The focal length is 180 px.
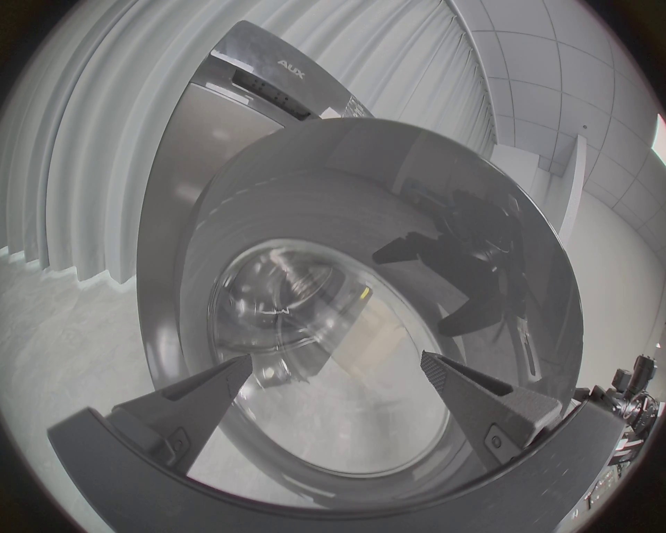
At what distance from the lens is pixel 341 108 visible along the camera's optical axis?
236mm

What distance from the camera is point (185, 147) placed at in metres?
0.166

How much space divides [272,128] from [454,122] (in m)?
1.843

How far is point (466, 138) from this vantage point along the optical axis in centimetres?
133.1

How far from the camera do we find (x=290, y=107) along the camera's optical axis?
0.666ft

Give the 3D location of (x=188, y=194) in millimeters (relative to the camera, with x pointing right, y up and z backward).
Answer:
(-197, 100, -198)

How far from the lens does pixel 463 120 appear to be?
1189mm

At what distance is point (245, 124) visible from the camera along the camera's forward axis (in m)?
0.189

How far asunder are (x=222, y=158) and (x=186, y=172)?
0.171ft

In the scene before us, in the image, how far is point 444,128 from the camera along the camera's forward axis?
110.2cm

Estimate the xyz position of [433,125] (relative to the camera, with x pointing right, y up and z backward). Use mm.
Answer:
(760, 1064, -1030)

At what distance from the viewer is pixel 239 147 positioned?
0.667 ft

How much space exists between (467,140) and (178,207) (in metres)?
2.326

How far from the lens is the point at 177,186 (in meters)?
0.184

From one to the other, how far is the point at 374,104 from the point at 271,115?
945 millimetres

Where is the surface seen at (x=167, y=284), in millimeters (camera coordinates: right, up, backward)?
(-269, -28, -232)
